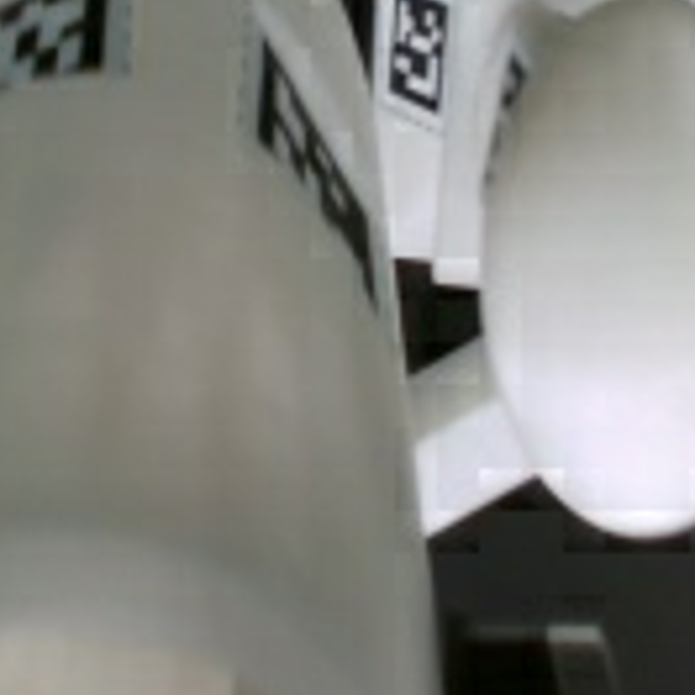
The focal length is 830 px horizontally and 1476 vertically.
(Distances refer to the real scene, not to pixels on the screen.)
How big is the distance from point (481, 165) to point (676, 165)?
74 mm

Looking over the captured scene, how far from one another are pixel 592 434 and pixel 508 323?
0.064 ft

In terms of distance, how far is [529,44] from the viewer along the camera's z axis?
0.640 ft

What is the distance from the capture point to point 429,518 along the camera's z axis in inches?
10.81

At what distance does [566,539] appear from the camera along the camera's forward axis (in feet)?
1.053

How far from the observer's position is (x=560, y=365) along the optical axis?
0.154 meters

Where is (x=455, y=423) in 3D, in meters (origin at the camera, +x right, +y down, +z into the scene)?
(0.035, 0.014, 0.269)

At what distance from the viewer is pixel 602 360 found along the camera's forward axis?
15.0cm

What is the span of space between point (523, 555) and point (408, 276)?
0.260 ft

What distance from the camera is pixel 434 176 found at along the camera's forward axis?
0.267 metres

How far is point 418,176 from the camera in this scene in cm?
26.9

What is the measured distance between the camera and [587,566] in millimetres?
324

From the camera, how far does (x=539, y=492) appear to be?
31.7cm

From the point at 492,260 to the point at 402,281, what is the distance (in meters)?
0.132

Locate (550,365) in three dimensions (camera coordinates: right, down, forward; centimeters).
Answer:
(3.8, 0.2, 15.5)

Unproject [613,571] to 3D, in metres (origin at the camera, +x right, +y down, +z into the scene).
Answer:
(0.103, 0.049, 0.325)

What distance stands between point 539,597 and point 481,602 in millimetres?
23
